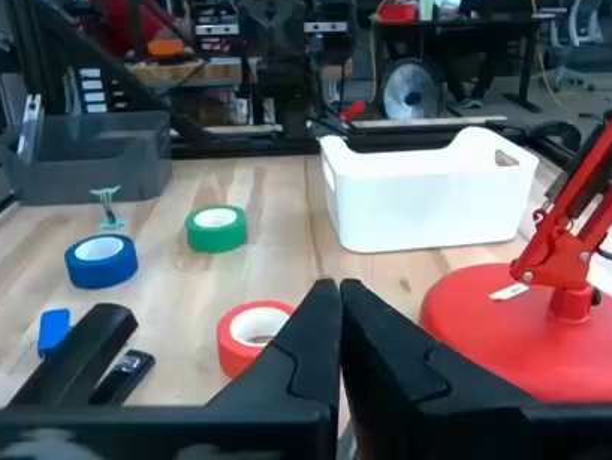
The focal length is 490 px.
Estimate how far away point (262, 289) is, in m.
0.420
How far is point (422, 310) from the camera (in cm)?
35.7
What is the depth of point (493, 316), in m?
0.334
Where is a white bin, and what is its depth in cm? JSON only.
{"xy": [421, 198], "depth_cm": 44.6}
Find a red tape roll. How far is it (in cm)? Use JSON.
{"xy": [252, 322], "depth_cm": 35.2}
